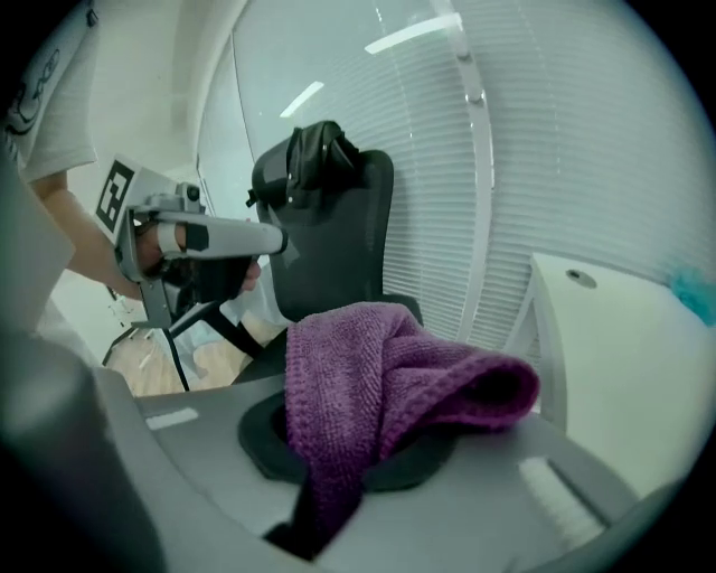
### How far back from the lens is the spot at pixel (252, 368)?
51.7 cm

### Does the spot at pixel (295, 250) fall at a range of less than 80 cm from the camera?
Yes

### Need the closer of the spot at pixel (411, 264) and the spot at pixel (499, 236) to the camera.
The spot at pixel (499, 236)

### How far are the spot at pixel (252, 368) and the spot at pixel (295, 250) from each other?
45.9 cm

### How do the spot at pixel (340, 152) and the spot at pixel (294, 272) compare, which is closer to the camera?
The spot at pixel (340, 152)

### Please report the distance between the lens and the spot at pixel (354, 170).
38.7 cm

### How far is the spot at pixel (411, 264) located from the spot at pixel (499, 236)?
28.0 cm

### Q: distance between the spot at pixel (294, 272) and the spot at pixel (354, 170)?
38.6 cm

